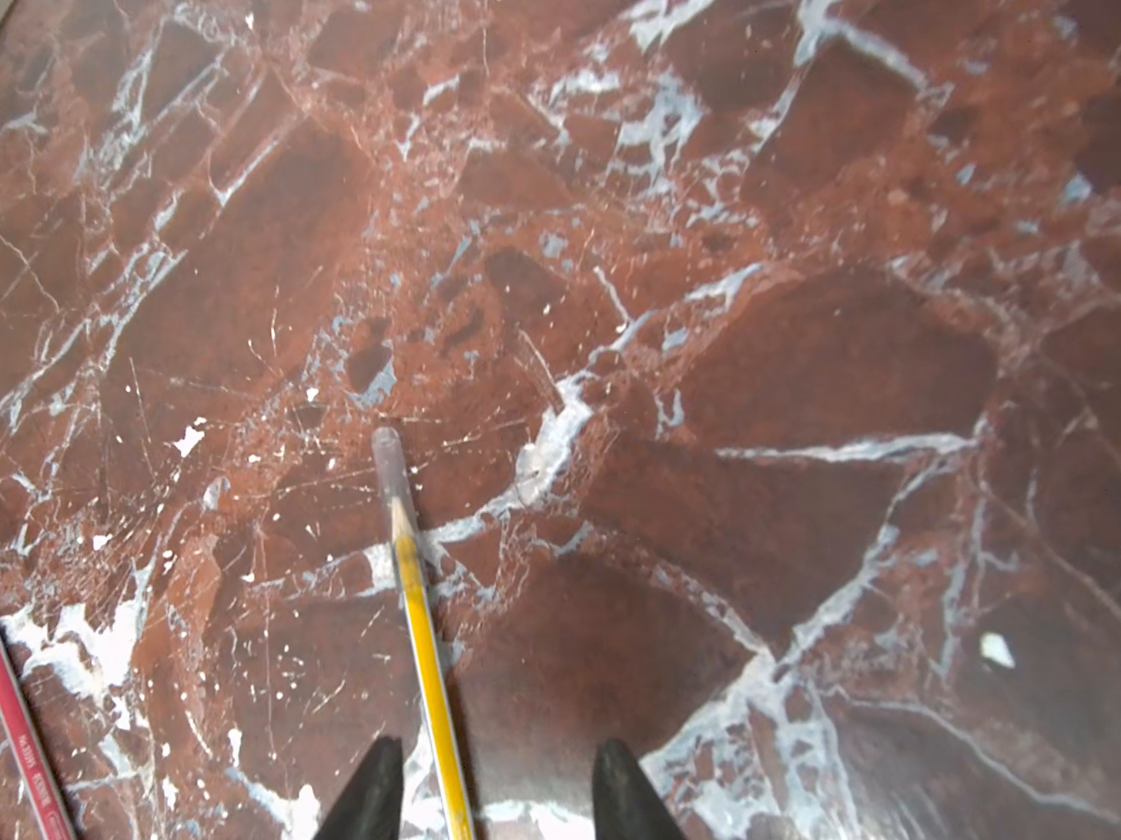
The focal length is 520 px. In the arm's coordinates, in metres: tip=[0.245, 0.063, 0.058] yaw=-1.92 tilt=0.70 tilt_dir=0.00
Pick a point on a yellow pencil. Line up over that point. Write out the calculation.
Yellow pencil: at (384, 440)
Going straight down, the gripper lands at: (551, 695)
Error right in the image ≈ -0.054 m
Error up in the image ≈ 0.071 m
Image right, in the arm's axes = (cos(yaw), sin(yaw)) = (cos(-1.92), sin(-1.92)) = (-0.342, -0.940)
Image up, in the arm's axes = (-sin(yaw), cos(yaw)) = (0.940, -0.342)
Move = error right * image right + error up * image up = -0.054 * (-0.342, -0.940) + 0.071 * (0.940, -0.342) = (0.085, 0.026) m
New position = tip + move = (0.245, 0.063) + (0.085, 0.026) = (0.330, 0.089) m
Length of the move = sqrt(0.085^2 + 0.026^2) = 0.089 m
Lined up before the move (within 0.02 m)? 0.089 >= 0.02, so no
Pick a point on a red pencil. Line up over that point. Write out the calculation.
Red pencil: at (45, 796)
Going straight down, the gripper lands at: (551, 695)
Error right in the image ≈ -0.175 m
Error up in the image ≈ -0.042 m
Image right, in the arm's axes = (cos(yaw), sin(yaw)) = (cos(-1.92), sin(-1.92)) = (-0.342, -0.940)
Image up, in the arm's axes = (-sin(yaw), cos(yaw)) = (0.940, -0.342)
Move = error right * image right + error up * image up = -0.175 * (-0.342, -0.940) + (-0.042) * (0.940, -0.342) = (0.020, 0.179) m
New position = tip + move = (0.245, 0.063) + (0.020, 0.179) = (0.265, 0.242) m
Length of the move = sqrt(0.020^2 + 0.179^2) = 0.180 m
Lined up before the move (within 0.02 m)? 0.180 >= 0.02, so no
